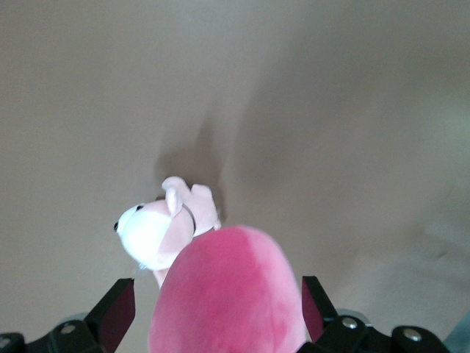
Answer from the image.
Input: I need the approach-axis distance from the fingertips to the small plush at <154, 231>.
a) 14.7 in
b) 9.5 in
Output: b
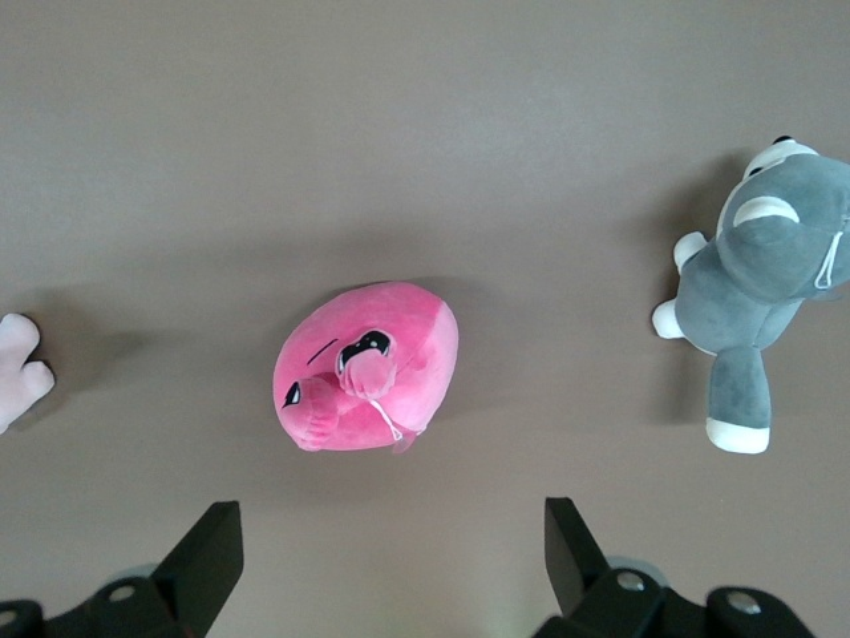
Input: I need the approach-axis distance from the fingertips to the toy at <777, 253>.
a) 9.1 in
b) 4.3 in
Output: a
